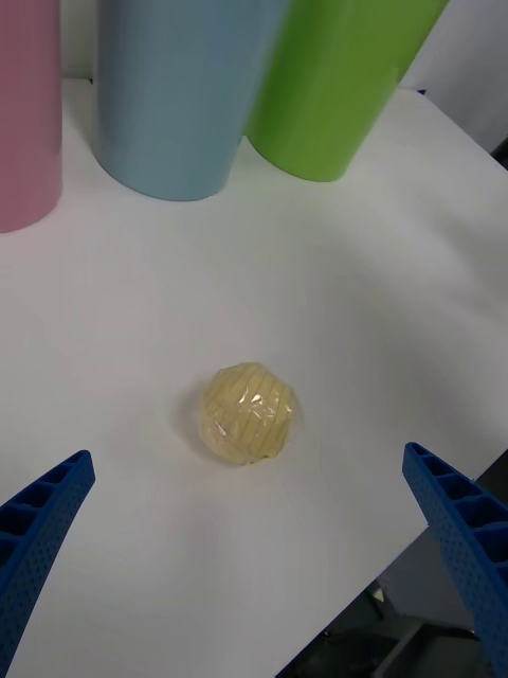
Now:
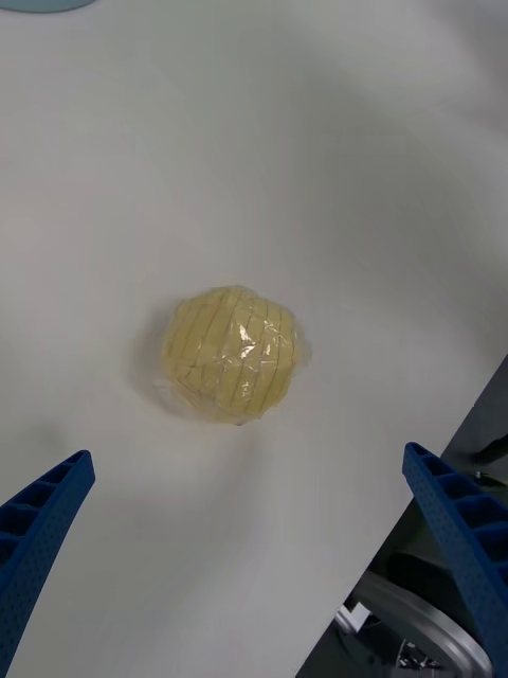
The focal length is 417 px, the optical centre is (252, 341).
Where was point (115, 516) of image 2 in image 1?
[138, 517]
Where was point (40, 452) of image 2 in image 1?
[98, 457]
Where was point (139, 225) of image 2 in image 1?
[198, 325]
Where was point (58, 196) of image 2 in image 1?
[151, 299]
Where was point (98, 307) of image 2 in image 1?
[160, 371]
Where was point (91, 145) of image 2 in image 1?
[178, 273]
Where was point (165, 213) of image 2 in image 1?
[217, 321]
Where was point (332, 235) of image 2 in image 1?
[335, 356]
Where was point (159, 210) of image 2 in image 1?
[214, 318]
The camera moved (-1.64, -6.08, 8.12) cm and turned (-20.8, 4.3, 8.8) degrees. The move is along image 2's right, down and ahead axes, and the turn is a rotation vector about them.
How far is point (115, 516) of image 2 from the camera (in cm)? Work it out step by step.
In image 1: (138, 517)
Lens distortion: small
With the camera's turn undone = (138, 517) rotated by (20.8, -4.3, -8.8) degrees = (130, 375)
Disparity in y = 375 - 516 = -141 px
Pixels from centre = 375 - 341 = 34 px
Depth = (focal length * move down - pixels from centre * move ahead) / disparity = (417 * (-6.08) - 34 * 8.12) / (-141) = (-2535.36 - 276.08) / (-141) = -2811.44 / (-141) = 19.9 cm
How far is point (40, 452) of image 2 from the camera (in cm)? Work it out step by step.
In image 1: (98, 457)
Lens distortion: small
With the camera's turn undone = (98, 457) rotated by (20.8, -4.3, -8.8) degrees = (77, 328)
Disparity in y = 328 - 452 = -124 px
Pixels from centre = 328 - 341 = -13 px
Depth = (focal length * move down - pixels from centre * move ahead) / disparity = (417 * (-6.08) - (-13) * 8.12) / (-124) = (-2535.36 - (-105.56)) / (-124) = -2429.8 / (-124) = 19.6 cm
